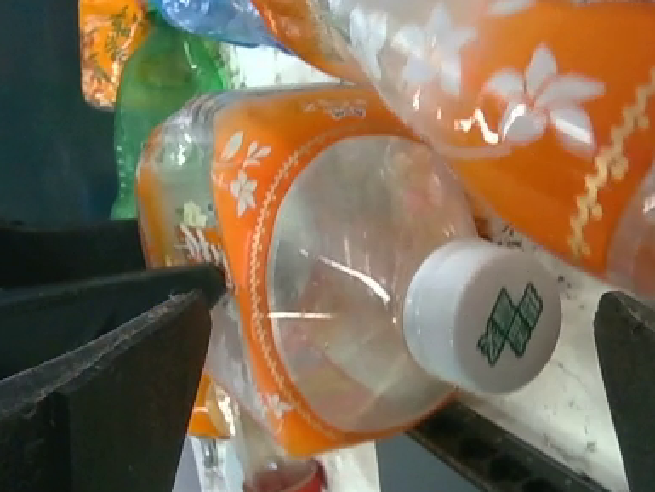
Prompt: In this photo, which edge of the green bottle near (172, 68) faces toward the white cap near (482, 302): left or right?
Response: right

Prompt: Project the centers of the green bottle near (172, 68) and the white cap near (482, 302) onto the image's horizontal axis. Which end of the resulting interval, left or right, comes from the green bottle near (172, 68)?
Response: left

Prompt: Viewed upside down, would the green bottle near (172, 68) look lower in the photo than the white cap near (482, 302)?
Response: yes

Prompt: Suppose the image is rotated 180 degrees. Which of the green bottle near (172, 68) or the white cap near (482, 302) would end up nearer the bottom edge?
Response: the green bottle

